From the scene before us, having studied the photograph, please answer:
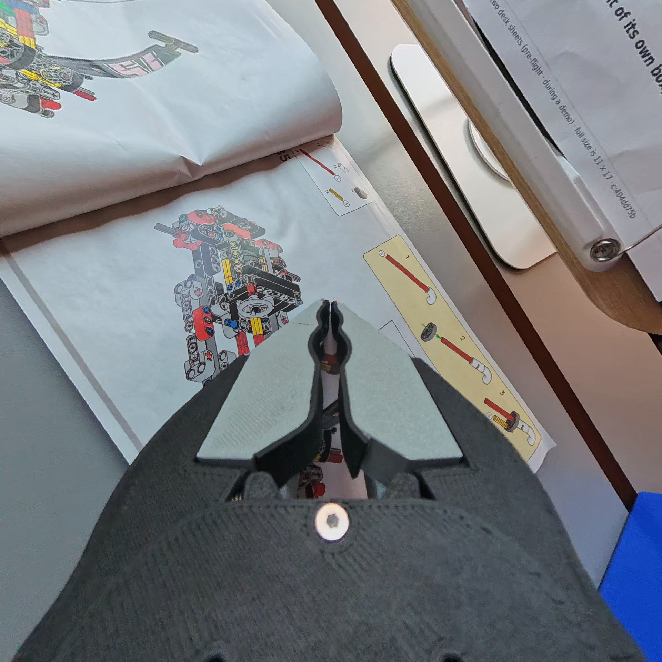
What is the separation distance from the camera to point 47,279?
114 mm

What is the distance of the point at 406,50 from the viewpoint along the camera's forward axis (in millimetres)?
248

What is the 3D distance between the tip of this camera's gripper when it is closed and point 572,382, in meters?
0.219

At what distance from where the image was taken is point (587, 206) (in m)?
0.141

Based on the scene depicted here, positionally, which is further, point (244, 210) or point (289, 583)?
point (244, 210)

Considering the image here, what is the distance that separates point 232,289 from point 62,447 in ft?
0.296

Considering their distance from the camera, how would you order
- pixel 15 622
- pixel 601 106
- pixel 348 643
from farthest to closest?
pixel 601 106 → pixel 15 622 → pixel 348 643

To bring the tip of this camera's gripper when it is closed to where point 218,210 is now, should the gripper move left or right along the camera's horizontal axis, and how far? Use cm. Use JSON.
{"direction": "left", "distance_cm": 5.9}

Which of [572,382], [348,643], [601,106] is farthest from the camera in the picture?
[572,382]

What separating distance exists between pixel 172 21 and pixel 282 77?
0.060 meters

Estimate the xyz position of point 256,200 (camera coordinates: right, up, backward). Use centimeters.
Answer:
(-4.2, 7.3, -15.6)

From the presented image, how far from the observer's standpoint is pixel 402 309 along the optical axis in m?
0.176

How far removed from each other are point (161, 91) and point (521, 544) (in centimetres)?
21.5

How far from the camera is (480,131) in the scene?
16.6 centimetres

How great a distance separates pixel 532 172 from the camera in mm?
149

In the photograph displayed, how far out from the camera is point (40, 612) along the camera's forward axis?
0.307ft

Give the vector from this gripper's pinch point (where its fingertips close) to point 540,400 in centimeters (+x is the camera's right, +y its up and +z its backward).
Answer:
(15.7, -6.6, -5.5)

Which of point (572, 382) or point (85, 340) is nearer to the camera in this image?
point (85, 340)

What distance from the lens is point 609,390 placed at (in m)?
0.243

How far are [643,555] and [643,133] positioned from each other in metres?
0.256

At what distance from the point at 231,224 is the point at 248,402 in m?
0.108

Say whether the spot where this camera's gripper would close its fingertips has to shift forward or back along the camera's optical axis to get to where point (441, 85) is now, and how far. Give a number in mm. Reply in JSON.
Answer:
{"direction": "forward", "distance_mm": 101}

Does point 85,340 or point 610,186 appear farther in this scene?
point 610,186

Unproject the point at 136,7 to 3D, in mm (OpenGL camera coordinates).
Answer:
(-101, 169, -145)

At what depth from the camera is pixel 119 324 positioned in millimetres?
119

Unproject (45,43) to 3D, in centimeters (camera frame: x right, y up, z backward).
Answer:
(-12.5, 12.6, -12.2)

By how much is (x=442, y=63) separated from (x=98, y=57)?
176mm
